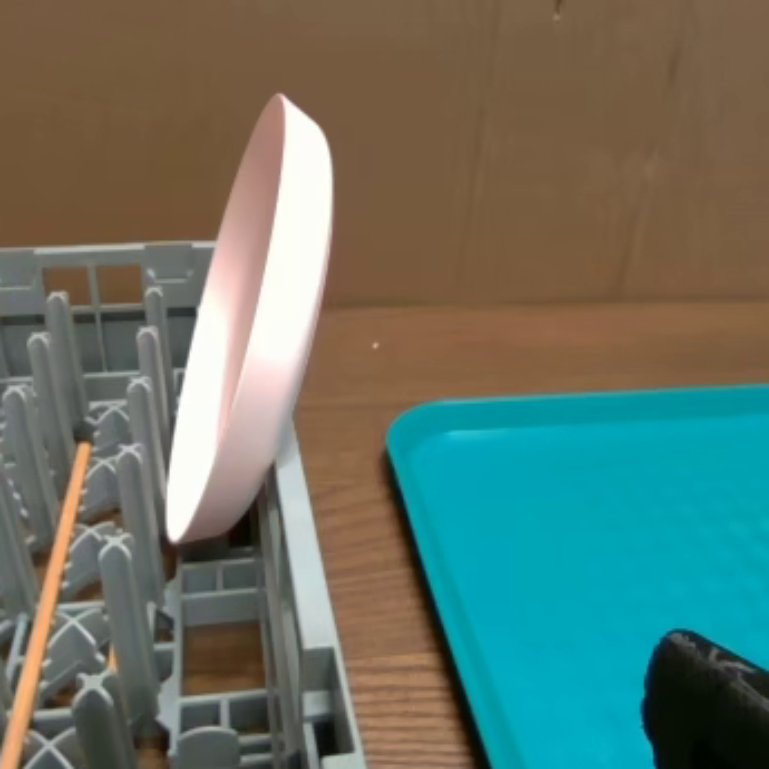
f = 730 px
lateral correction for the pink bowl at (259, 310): Left.
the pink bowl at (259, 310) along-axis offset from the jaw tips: 13 centimetres.
